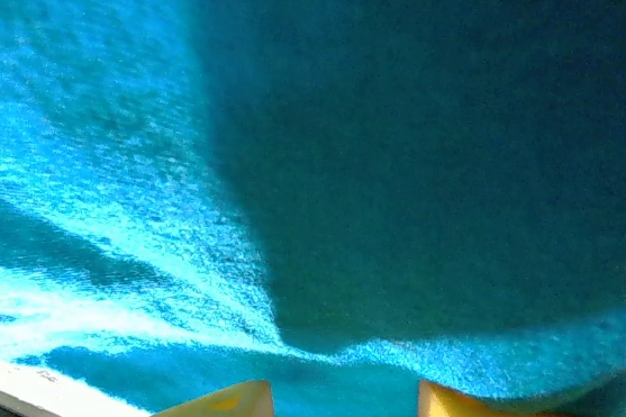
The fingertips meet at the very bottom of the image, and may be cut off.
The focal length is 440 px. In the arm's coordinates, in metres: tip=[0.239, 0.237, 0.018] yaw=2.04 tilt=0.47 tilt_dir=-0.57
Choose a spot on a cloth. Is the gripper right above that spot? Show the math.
Cloth: pixel (351, 369)
Where the gripper would land: (361, 371)
Error right in the picture ~ -0.003 m
Error up in the picture ~ -0.001 m
Picture right, in the arm's axes = (cos(yaw), sin(yaw)) = (cos(2.04), sin(2.04)) = (-0.452, 0.892)
Picture up, in the arm's axes = (-sin(yaw), cos(yaw)) = (-0.892, -0.452)
Move = error right * picture right + error up * picture up = -0.003 * (-0.452, 0.892) + (-0.001) * (-0.892, -0.452) = (0.002, -0.002) m
New position = tip + move = (0.239, 0.237) + (0.002, -0.002) = (0.241, 0.235) m
Length of the move = sqrt(0.002**2 + (-0.002)**2) = 0.003 m
Lined up (within 0.02 m)? 0.003 < 0.02, so yes
